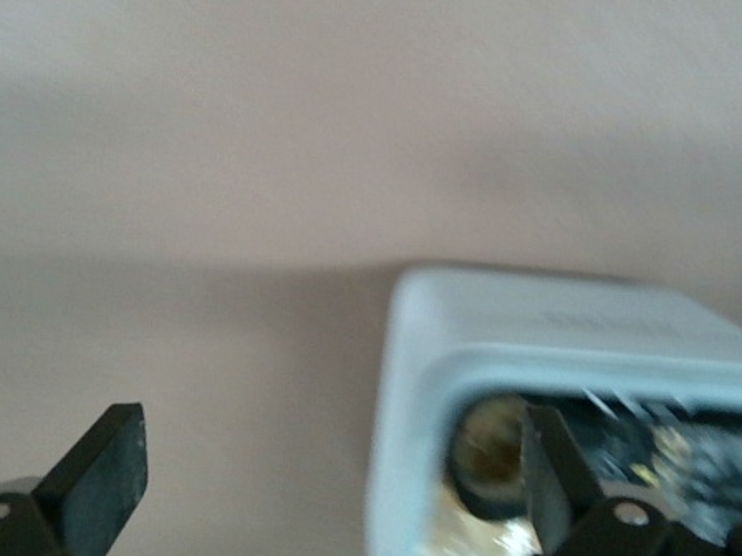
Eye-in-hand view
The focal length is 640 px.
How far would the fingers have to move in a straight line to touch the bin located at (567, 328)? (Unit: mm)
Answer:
about 95 mm
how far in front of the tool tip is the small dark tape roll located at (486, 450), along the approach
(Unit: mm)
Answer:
about 28 mm
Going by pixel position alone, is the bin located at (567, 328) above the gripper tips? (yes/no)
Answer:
yes
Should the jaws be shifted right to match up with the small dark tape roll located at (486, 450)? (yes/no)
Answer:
yes
